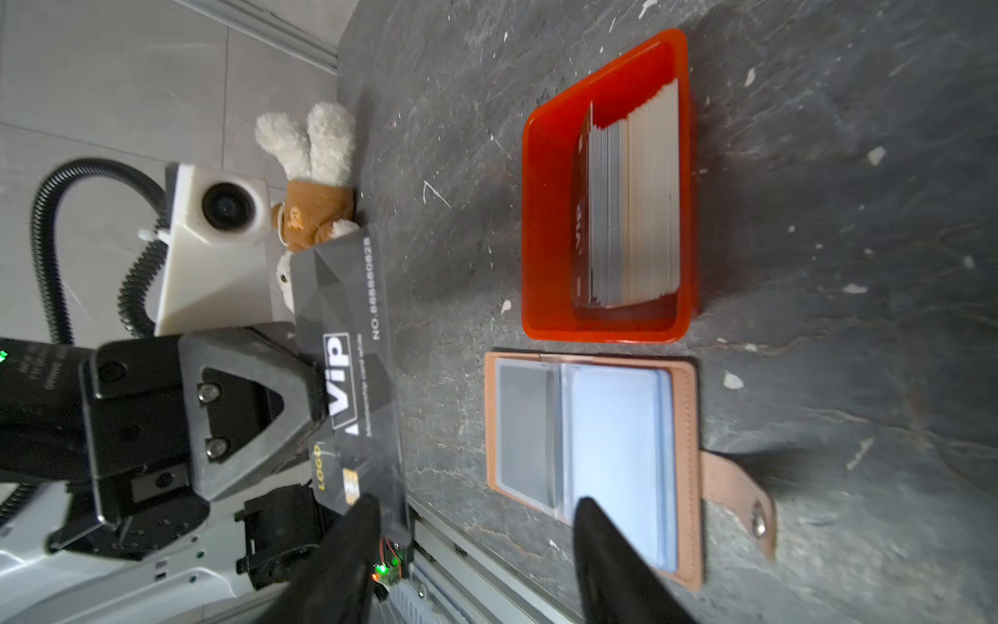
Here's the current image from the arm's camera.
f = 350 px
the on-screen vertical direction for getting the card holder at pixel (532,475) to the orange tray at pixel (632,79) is up
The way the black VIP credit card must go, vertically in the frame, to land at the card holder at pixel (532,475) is down.
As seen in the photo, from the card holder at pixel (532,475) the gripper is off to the left.
